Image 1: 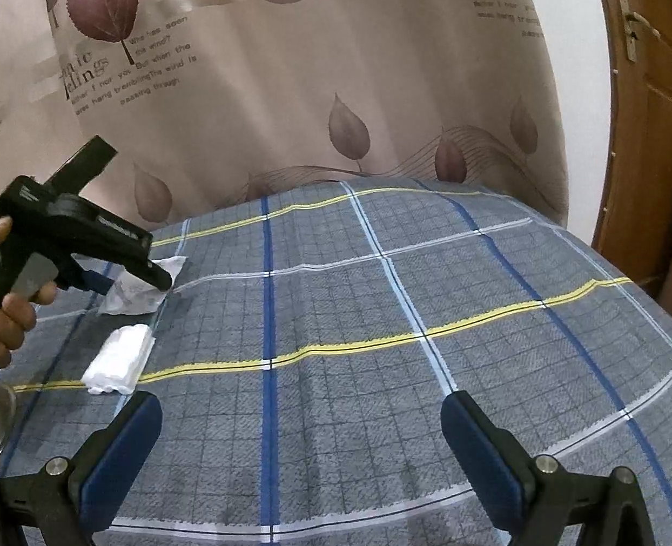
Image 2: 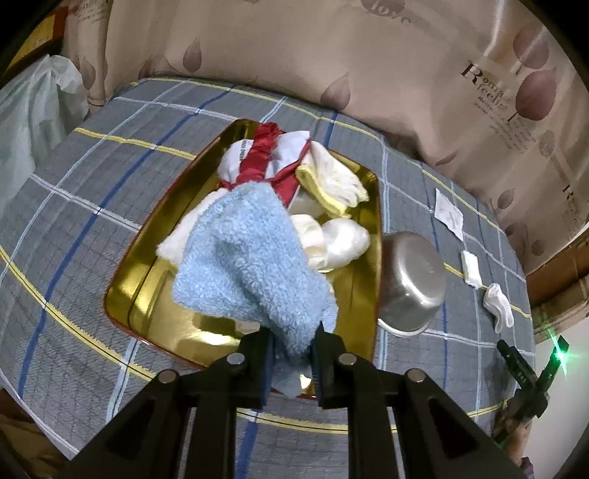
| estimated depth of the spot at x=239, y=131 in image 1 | 14.3 inches. |
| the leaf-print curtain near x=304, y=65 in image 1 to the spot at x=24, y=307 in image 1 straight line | 15.1 inches. |
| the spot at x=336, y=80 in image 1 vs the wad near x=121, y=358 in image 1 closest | The wad near x=121, y=358 in image 1. |
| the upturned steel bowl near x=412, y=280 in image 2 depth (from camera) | 7.5 inches. |
